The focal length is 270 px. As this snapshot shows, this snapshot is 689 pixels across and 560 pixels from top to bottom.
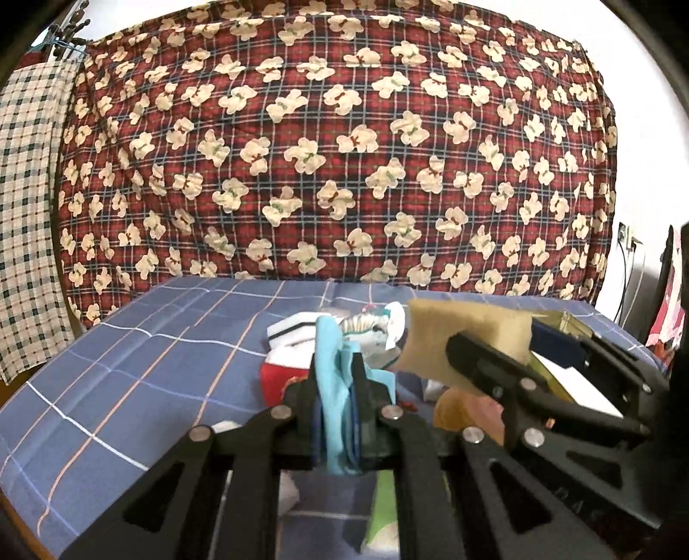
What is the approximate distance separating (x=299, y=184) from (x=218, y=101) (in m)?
0.259

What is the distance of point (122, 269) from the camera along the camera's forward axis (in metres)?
0.536

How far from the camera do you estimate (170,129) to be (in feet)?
1.323

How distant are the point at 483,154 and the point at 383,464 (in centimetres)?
59.6

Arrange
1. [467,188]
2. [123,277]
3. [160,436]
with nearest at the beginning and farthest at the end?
[160,436] < [467,188] < [123,277]

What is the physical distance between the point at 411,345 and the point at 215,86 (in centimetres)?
60.3

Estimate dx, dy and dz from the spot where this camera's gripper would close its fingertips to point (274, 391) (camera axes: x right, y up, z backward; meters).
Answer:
(-0.047, -0.039, -0.057)

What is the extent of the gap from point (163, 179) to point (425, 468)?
0.628 metres

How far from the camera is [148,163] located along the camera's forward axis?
1.378 ft

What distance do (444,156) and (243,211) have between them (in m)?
0.415

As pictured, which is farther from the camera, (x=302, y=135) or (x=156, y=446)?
(x=302, y=135)

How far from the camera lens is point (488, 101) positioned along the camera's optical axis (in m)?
0.380

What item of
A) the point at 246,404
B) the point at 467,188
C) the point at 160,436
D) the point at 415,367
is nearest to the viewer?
the point at 415,367

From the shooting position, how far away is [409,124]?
1.365ft

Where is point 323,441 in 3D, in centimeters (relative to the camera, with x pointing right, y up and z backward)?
(-0.5, -4.9, -7.9)

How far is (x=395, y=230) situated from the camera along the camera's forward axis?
50.5 cm

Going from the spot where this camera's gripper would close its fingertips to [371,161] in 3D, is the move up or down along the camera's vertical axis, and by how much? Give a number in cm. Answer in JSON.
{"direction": "up", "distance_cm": 28.3}

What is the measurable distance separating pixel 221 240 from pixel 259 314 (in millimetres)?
232

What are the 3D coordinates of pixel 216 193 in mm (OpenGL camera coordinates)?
(-243, 203, -463)

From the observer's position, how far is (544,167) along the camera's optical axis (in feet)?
1.473

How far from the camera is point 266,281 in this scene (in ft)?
1.760

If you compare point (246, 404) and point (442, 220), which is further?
point (442, 220)

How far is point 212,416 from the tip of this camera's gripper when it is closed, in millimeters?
147

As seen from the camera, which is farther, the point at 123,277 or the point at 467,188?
the point at 123,277

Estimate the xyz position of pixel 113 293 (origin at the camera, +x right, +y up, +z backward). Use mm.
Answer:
(-644, 5, -555)

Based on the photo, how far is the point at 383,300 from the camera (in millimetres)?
480

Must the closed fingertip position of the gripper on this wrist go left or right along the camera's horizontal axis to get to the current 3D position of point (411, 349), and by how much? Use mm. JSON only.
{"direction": "right", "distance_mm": 42}
